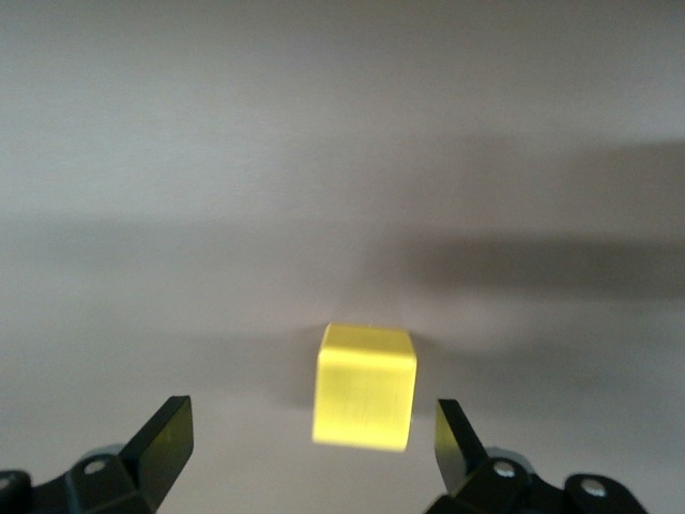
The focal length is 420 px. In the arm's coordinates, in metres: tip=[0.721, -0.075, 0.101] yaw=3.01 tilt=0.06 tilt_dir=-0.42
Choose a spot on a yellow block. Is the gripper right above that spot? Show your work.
Yellow block: at (367, 364)
Going straight down, the gripper lands at: (327, 369)
Error right in the image: about 0.020 m
Error up in the image: about 0.002 m
Image right, in the arm's axes = (cos(yaw), sin(yaw)) = (cos(3.01), sin(3.01)) = (-0.991, 0.131)
Image up, in the arm's axes = (-sin(yaw), cos(yaw)) = (-0.131, -0.991)
Move = error right * image right + error up * image up = 0.020 * (-0.991, 0.131) + 0.002 * (-0.131, -0.991) = (-0.020, 0.001) m
New position = tip + move = (0.721, -0.075) + (-0.020, 0.001) = (0.701, -0.074) m
Length of the move = sqrt((-0.020)^2 + 0.001^2) = 0.02002 m
Lined up (within 0.02 m)? 0.02002 >= 0.02, so no
